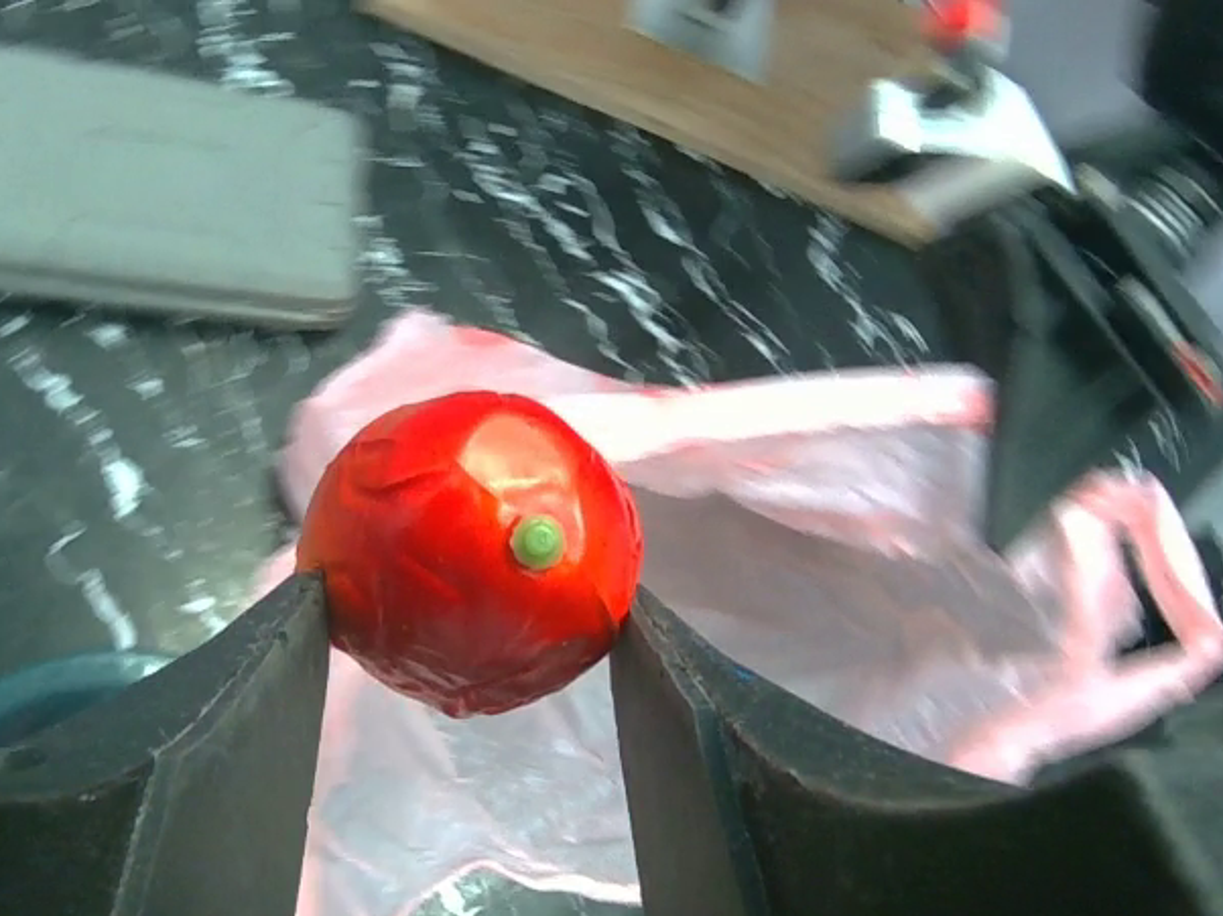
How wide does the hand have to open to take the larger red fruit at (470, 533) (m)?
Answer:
Maybe 0.050 meters.
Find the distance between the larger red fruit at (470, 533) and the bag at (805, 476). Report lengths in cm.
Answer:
The distance is about 24.1 centimeters.
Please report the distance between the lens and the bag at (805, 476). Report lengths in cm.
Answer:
32.8 centimeters or so.
